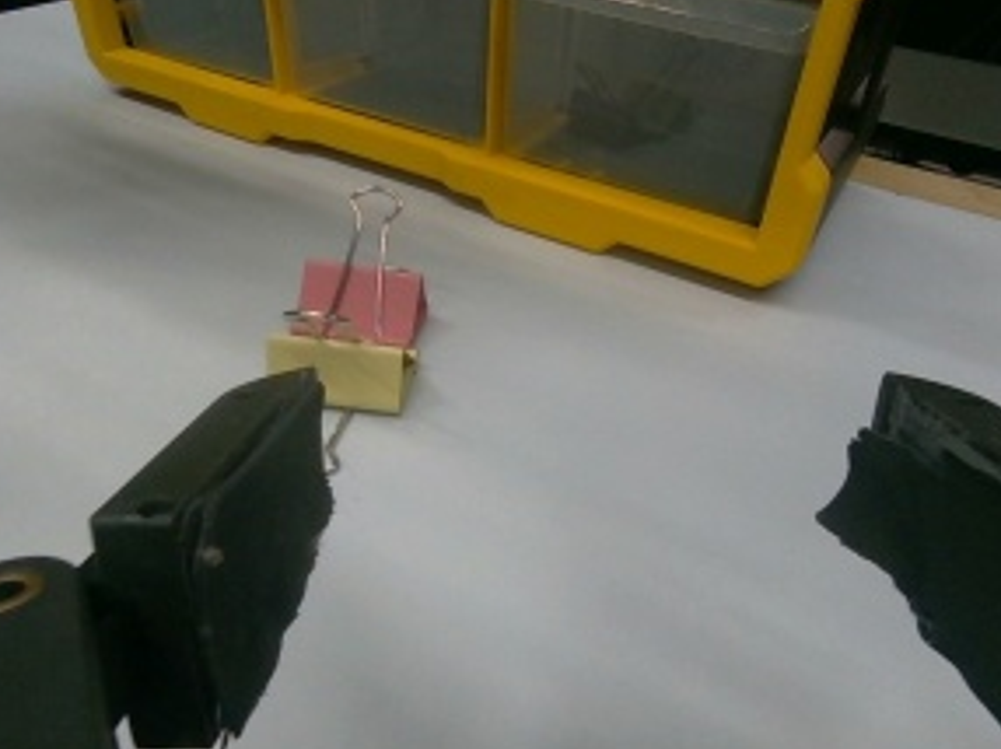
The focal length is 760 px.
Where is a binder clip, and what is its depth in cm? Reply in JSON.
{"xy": [355, 320], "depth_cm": 25.4}
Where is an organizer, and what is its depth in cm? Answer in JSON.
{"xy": [635, 96], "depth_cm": 28.4}
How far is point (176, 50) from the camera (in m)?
0.40
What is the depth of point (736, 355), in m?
0.27
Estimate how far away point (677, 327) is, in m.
0.28
